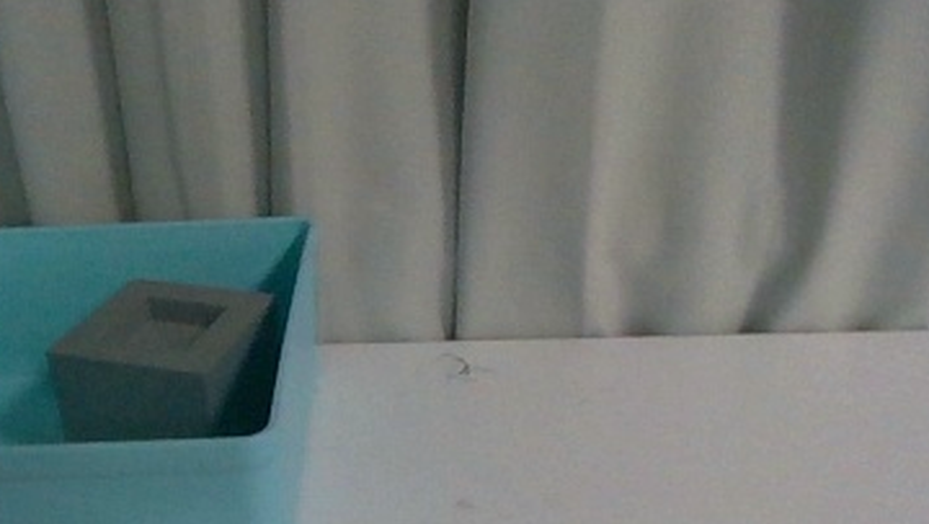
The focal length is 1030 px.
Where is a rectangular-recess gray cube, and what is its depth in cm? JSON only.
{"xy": [148, 370], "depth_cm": 50.0}
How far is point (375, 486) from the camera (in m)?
0.560
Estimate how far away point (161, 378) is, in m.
0.499
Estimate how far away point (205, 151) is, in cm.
60.7
